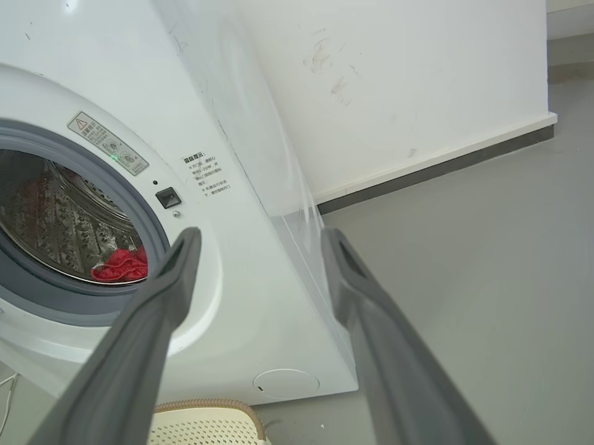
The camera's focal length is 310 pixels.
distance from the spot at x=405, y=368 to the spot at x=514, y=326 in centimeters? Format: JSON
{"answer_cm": 64.4}
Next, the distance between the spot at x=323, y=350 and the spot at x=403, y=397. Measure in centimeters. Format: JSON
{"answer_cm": 44.7}
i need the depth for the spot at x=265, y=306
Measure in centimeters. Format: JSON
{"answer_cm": 41.6}
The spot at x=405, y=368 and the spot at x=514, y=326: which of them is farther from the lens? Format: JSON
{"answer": "spot at x=514, y=326"}
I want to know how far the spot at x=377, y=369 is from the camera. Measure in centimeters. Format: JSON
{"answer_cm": 7.3}
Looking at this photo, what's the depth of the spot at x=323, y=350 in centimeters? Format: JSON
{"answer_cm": 48.2}
